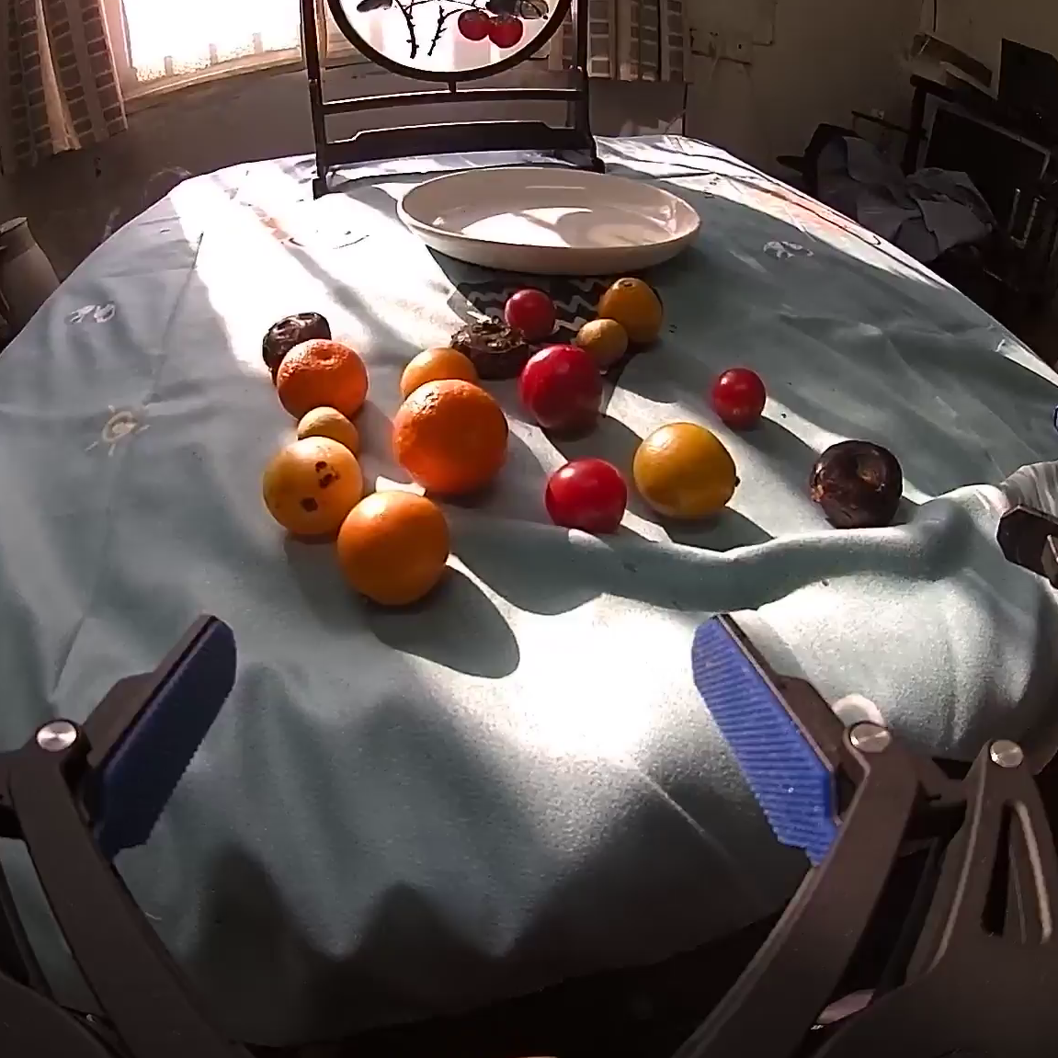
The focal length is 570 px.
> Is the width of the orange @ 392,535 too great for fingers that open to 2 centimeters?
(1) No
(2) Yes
2
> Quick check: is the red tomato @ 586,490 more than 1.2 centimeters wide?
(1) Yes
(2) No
1
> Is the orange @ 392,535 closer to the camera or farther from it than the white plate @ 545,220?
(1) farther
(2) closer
2
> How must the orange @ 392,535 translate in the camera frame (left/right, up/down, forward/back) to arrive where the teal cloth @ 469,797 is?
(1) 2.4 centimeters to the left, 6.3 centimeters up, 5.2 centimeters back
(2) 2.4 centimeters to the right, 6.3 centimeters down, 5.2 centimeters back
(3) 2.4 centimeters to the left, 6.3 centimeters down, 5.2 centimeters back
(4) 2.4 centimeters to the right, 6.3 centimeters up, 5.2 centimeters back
2
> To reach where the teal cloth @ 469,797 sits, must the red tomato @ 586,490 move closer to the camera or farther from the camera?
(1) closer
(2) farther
1
